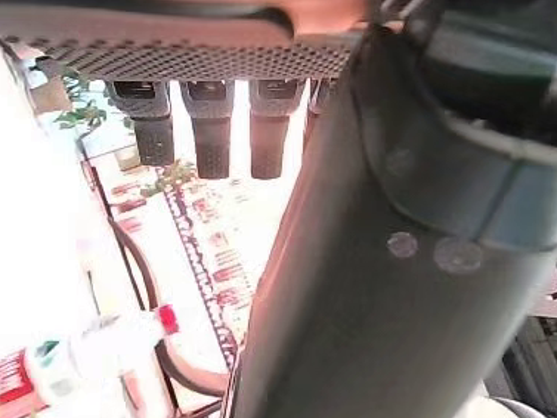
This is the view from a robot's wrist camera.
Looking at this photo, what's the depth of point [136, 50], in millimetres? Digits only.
72
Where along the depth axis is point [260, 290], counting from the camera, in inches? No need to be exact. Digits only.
3
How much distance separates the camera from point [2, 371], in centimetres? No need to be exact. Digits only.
38
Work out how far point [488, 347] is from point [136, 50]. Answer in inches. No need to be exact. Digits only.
3
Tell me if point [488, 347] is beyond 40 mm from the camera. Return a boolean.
True
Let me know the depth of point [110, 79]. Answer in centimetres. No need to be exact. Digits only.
9
